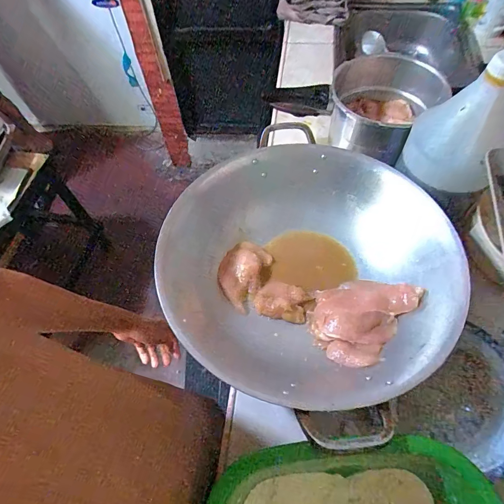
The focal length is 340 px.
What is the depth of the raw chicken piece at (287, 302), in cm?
56.3
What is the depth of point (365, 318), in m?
0.496
